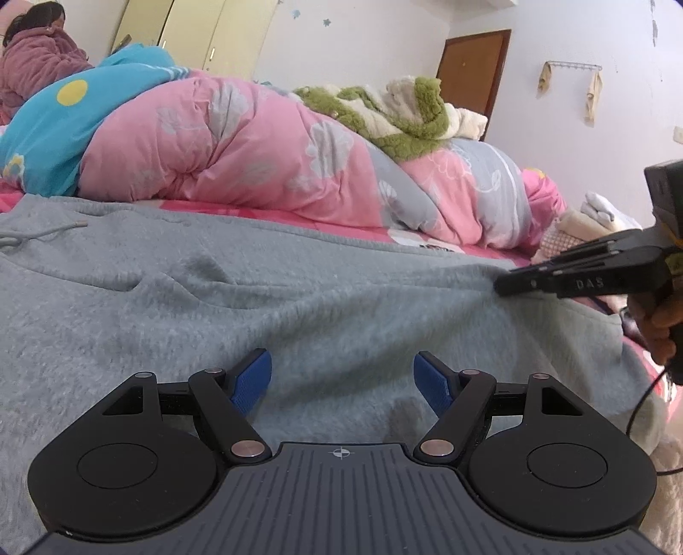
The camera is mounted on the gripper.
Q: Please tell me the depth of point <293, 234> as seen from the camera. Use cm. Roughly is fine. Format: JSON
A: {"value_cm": 45}
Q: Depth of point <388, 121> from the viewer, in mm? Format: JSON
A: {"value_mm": 559}
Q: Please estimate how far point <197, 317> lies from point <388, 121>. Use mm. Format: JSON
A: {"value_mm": 524}
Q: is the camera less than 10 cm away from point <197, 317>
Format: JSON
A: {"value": false}
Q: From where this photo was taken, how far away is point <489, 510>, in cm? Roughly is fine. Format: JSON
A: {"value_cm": 4}
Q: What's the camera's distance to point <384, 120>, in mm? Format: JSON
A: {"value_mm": 551}
